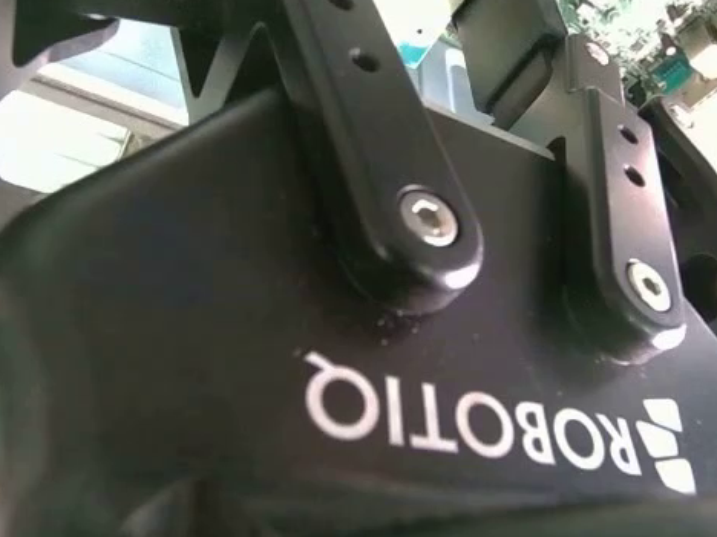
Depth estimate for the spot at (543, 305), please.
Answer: 9.4 cm
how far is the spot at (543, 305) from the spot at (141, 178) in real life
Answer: 6.1 cm
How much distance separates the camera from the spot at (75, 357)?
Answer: 6.6 cm
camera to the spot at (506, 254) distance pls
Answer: 9.7 cm
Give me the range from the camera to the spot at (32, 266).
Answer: 7.0 cm
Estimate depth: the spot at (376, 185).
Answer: 8.1 cm
